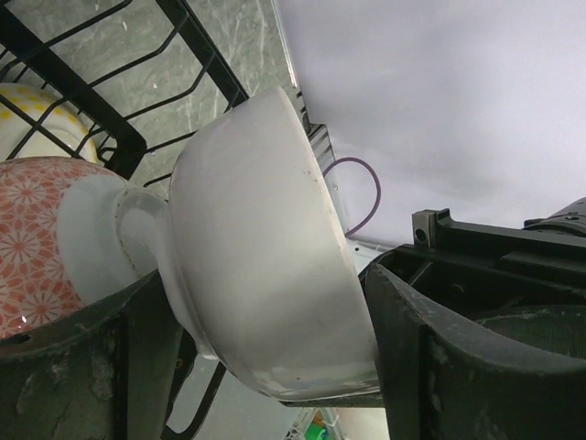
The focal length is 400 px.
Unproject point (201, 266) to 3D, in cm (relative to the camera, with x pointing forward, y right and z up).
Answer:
(10.1, -2.3, -1.2)

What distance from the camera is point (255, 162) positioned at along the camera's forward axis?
9.9cm

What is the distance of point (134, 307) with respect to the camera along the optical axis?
0.10 meters

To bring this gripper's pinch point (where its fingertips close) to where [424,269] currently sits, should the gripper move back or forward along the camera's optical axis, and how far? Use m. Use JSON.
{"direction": "forward", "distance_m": 0.020}

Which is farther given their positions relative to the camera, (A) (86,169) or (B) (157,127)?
(B) (157,127)

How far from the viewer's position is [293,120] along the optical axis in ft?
0.34

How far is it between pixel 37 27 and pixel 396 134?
0.54 meters

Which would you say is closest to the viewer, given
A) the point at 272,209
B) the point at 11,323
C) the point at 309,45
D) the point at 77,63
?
the point at 272,209

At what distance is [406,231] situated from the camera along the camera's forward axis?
0.83 m

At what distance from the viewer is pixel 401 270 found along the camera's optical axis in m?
0.18

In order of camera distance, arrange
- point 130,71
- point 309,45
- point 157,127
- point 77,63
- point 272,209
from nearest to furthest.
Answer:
point 272,209 → point 77,63 → point 130,71 → point 157,127 → point 309,45

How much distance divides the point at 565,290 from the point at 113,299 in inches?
5.57

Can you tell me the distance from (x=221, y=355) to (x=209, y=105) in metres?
0.49

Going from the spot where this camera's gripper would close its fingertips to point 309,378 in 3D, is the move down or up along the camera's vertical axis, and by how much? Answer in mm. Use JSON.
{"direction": "down", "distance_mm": 24}

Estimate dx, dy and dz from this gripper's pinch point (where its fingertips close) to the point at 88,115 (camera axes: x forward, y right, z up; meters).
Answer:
(0.212, -0.182, 0.114)

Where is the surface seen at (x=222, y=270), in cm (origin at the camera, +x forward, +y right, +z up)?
(9.9, -1.7, -1.3)

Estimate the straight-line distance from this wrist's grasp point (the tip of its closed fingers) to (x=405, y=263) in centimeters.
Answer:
6.6

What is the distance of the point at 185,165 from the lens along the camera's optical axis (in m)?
0.11

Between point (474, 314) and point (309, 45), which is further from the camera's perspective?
point (309, 45)

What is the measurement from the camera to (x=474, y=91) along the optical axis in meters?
0.59

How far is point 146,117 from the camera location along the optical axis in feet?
1.49

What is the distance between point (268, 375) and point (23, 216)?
9.5cm

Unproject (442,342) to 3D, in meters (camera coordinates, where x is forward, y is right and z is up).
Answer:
(0.069, 0.026, -0.021)

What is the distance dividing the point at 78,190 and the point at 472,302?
0.16m

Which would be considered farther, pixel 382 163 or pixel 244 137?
pixel 382 163

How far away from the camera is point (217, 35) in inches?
20.62

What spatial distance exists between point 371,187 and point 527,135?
0.976 feet
